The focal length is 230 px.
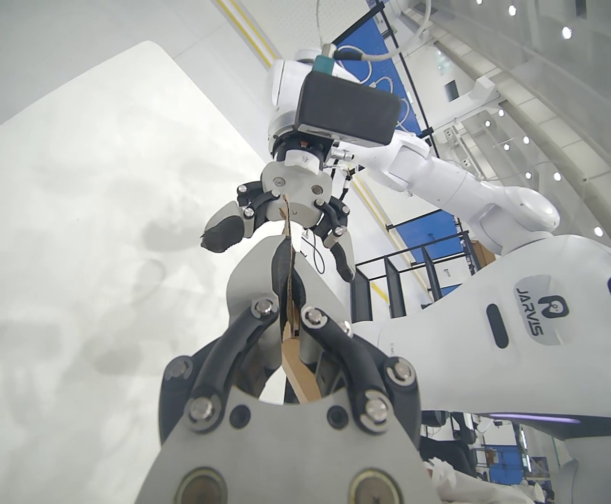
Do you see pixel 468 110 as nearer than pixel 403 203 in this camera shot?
No

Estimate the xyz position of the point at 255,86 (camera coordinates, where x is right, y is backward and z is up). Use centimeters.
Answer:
(-34.3, -206.8, 157.5)

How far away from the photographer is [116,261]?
308 mm

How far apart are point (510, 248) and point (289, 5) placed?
2.895 metres

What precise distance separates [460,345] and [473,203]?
0.976 feet

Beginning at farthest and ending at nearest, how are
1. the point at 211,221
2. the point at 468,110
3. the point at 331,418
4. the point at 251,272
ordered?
the point at 468,110 → the point at 211,221 → the point at 251,272 → the point at 331,418

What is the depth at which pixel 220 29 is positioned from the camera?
1886mm

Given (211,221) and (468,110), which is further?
(468,110)

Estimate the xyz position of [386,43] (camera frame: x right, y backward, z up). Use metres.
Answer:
(0.984, -2.225, 2.207)

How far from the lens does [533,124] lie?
3504 millimetres

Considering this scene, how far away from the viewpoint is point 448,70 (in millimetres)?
4186

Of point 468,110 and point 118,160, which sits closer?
point 118,160

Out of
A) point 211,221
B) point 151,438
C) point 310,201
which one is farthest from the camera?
point 151,438

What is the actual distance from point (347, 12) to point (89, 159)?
2.882m

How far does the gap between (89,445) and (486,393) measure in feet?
1.762

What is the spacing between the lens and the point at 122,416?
0.260 metres

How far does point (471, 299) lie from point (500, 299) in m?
0.053

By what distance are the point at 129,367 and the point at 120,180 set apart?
10.73 inches

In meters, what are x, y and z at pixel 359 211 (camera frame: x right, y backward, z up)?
(0.952, -3.211, 0.631)

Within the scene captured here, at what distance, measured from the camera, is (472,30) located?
4.159m

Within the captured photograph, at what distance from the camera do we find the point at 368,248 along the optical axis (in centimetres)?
300.7

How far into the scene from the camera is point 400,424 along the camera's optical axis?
5.8 cm

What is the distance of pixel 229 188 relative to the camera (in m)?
0.533
